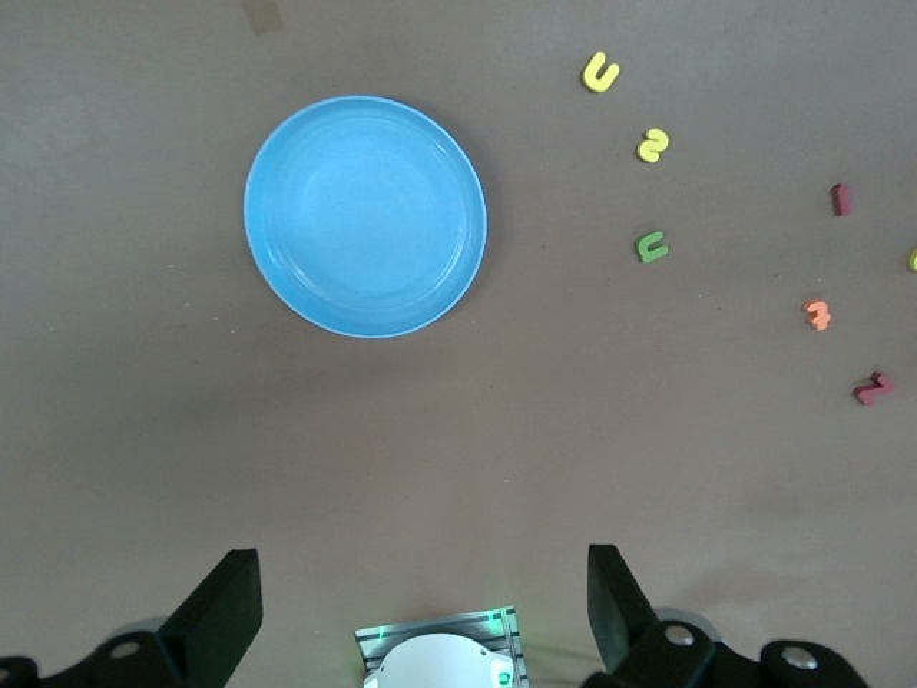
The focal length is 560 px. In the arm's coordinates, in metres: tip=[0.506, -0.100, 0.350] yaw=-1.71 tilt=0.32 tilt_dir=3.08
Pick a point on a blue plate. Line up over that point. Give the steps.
Blue plate: pixel (367, 214)
Where the gripper would land: (439, 262)
Offset right in the picture ≈ -0.059 m
Offset up in the picture ≈ 0.042 m
Picture right, in the arm's axes = (cos(yaw), sin(yaw)) = (cos(-1.71), sin(-1.71)) = (-0.139, -0.990)
Picture up, in the arm's axes = (-sin(yaw), cos(yaw)) = (0.990, -0.139)
Move = offset right × picture right + offset up × picture up = -0.059 × (-0.139, -0.990) + 0.042 × (0.990, -0.139) = (0.050, 0.053) m
New position = tip + move = (0.506, -0.100) + (0.050, 0.053) = (0.556, -0.047) m
Distance to move = √(0.050² + 0.053²) = 0.073 m
Lined up before the move (within 0.02 m)? 0.073 ≥ 0.02, so no
